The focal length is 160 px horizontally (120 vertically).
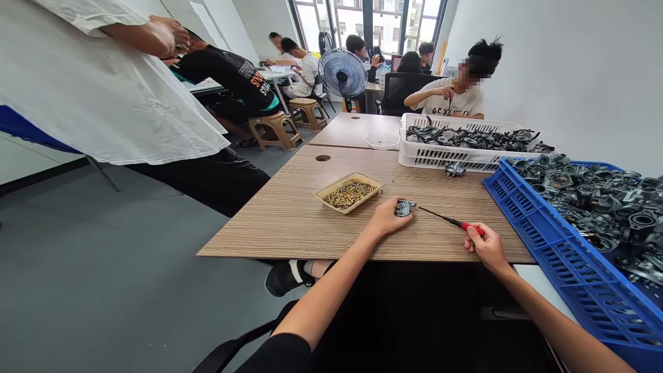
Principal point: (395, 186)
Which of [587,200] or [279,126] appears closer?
[587,200]

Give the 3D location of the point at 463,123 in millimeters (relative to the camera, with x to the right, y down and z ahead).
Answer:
(368, -453, 898)

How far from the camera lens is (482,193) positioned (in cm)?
61.1

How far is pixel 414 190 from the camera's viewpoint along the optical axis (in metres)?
0.58

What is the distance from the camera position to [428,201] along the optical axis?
501 millimetres

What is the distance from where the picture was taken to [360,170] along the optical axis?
705mm

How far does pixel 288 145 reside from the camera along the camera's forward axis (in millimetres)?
1907

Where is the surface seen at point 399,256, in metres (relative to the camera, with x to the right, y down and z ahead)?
(0.010, 0.214, 0.381)

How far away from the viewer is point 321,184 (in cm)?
57.6

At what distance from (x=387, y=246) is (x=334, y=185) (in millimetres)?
283

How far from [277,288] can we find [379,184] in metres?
0.46

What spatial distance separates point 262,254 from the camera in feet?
1.18

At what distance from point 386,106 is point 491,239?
1949 millimetres

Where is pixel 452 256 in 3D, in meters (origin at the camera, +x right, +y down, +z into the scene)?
(0.135, 0.220, 0.393)

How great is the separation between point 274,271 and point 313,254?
19.2 cm

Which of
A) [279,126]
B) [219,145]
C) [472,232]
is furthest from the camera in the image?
[279,126]

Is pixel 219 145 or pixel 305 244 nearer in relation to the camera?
pixel 305 244

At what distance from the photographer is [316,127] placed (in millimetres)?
2353

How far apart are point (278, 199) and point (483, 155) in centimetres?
71.9

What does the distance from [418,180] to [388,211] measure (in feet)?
0.91

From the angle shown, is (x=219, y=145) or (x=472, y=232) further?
(x=219, y=145)

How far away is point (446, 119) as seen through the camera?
90.0cm

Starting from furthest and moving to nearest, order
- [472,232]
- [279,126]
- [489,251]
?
[279,126] → [472,232] → [489,251]
